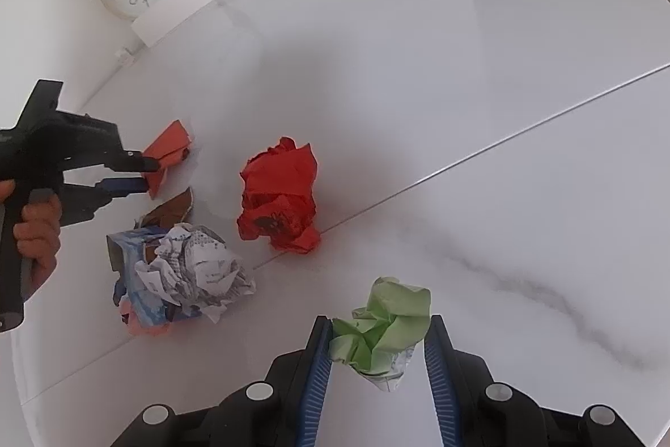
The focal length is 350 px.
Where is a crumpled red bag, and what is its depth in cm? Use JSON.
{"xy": [280, 195], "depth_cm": 19.2}
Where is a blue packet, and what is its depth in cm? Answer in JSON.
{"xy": [136, 263], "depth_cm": 17.5}
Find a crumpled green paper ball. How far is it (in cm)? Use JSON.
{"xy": [385, 332], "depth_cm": 11.3}
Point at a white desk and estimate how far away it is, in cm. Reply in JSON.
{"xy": [575, 183], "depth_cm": 17.9}
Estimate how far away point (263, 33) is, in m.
0.378
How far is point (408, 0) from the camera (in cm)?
31.1
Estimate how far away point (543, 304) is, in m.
0.160
